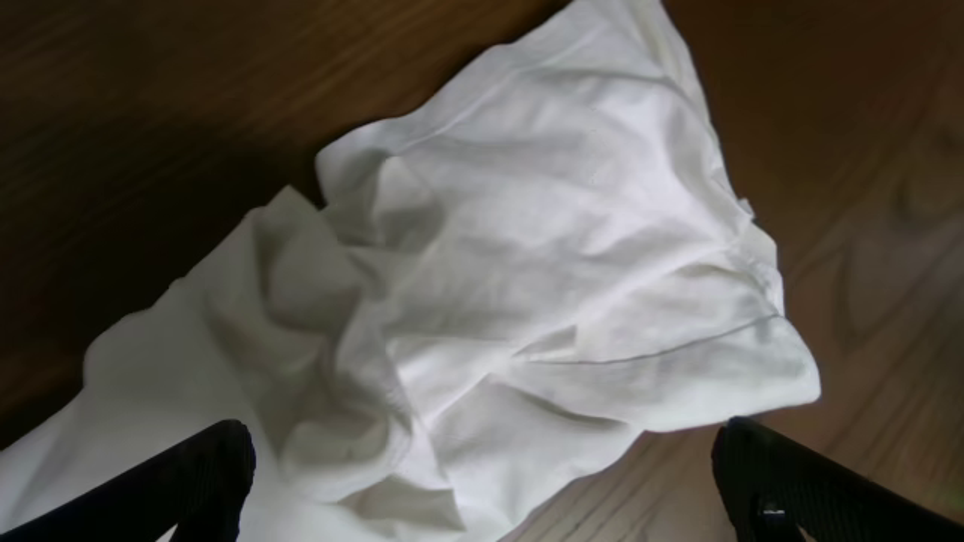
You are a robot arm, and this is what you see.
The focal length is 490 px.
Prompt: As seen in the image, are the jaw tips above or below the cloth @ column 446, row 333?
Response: In the image, the jaw tips are below the cloth @ column 446, row 333.

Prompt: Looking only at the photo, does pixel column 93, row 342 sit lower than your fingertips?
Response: No.

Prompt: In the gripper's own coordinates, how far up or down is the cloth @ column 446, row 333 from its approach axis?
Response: You'd move 4.0 centimeters down.

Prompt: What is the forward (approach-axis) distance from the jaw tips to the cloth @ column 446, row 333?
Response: 10.0 centimeters or so.

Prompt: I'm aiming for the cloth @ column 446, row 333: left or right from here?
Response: Left for the cloth @ column 446, row 333.

